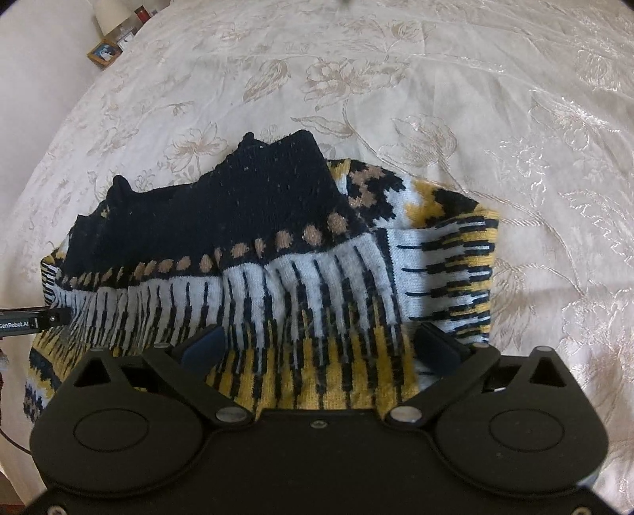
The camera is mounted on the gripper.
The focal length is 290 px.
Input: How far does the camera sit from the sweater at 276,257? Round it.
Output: About 16 centimeters.
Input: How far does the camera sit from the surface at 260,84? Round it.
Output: About 23 centimeters.
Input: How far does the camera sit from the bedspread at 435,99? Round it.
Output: About 17 centimeters.
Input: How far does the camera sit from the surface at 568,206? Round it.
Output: About 12 centimeters.
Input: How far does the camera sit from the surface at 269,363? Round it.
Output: About 14 centimeters.
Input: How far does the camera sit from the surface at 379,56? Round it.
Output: About 21 centimeters.
